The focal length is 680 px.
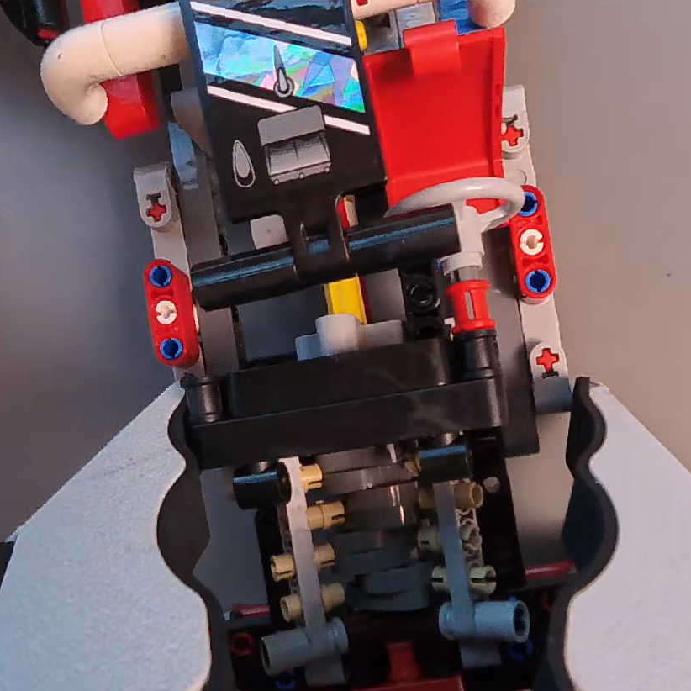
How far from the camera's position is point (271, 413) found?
11.5 cm

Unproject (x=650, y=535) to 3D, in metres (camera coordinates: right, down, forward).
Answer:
(0.041, 0.026, 0.085)

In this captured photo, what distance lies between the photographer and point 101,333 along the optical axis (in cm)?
20.9

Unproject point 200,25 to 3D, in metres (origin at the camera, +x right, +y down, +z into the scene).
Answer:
(-0.021, -0.047, 0.114)

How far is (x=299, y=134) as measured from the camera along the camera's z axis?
10.8 centimetres

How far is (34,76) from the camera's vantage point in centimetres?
22.5

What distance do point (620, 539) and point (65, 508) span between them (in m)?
0.077

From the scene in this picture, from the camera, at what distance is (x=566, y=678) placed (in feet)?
0.216

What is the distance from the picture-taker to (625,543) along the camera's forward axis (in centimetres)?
8.5

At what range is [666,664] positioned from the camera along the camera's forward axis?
6.7cm

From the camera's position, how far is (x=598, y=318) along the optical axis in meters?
0.154

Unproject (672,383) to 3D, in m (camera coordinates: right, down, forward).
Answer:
(0.074, 0.010, 0.146)

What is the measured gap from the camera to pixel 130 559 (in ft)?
0.281
